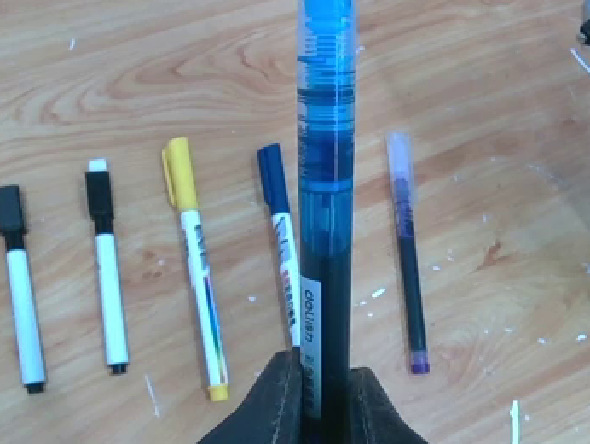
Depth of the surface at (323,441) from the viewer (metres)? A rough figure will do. ~0.13 metres
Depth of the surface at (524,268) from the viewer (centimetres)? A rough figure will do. ~39 centimetres
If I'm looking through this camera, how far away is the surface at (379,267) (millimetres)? ~372 millimetres
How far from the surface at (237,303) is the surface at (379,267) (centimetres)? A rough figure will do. ~8 centimetres
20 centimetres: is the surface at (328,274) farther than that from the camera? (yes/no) no
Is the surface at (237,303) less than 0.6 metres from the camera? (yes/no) yes
